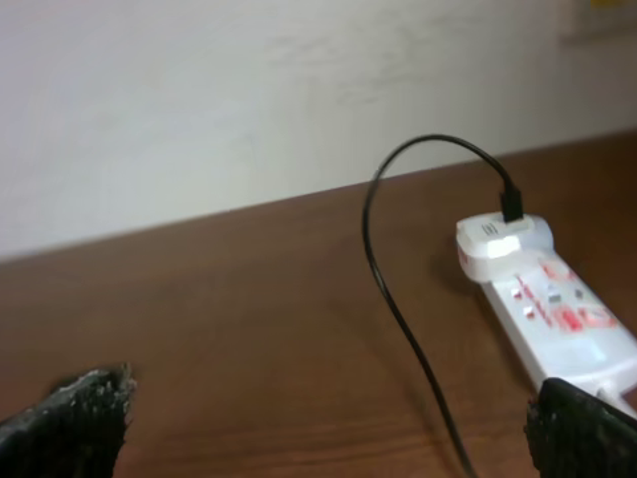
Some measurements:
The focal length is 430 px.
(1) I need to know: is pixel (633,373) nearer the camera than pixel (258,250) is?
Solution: yes
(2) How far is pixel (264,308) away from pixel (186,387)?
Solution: I'd say 10.1 cm.
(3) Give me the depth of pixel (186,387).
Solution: Looks like 34.9 cm.
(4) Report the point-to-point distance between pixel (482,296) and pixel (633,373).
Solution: That's roughly 12.7 cm.
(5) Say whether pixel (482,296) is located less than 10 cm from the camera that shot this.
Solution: no
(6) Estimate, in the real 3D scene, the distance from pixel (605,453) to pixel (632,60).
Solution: I'd say 66.3 cm.
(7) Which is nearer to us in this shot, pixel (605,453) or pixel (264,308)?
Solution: That would be pixel (605,453).
